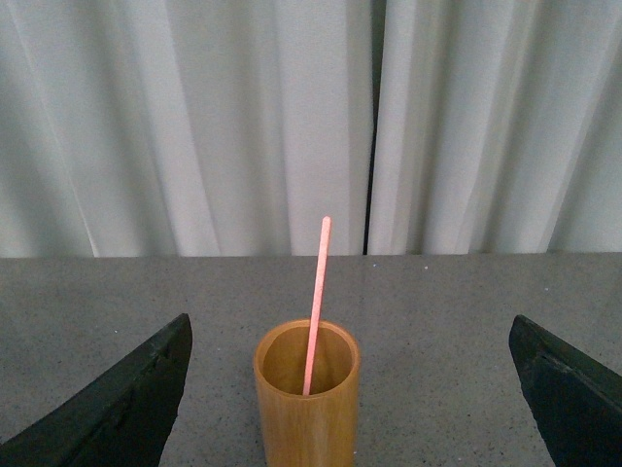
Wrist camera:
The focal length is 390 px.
Prompt: Estimate the camera's range to the holder at pixel (x=306, y=399).
Response: roughly 26.4 cm

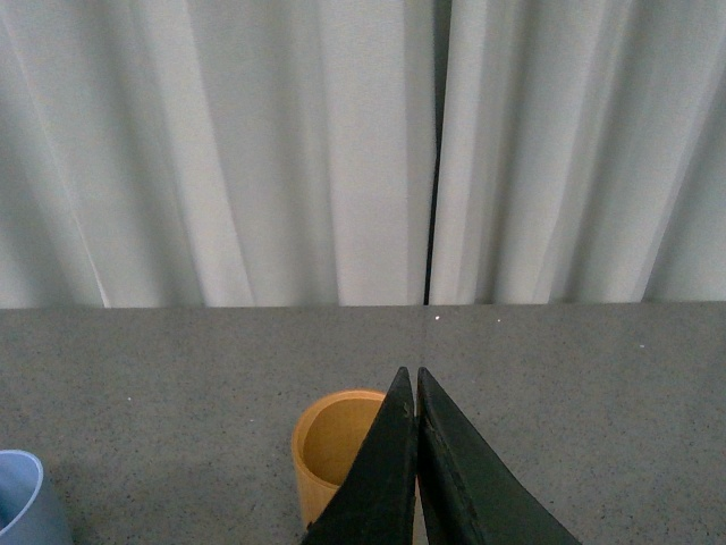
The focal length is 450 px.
Prompt: Estimate the camera's range to pixel (x=659, y=487).
Response: roughly 39.1 cm

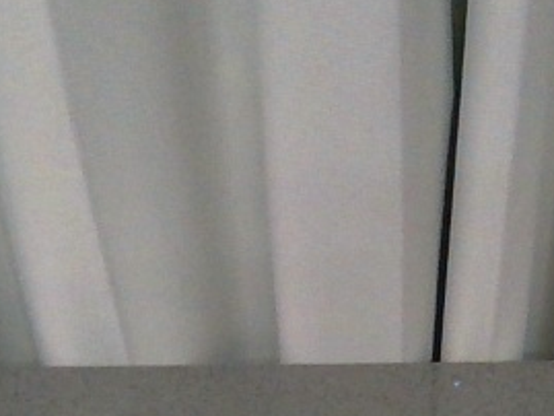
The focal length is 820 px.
Prompt: Estimate the camera's range to pixel (x=223, y=244).
Response: roughly 65.5 cm

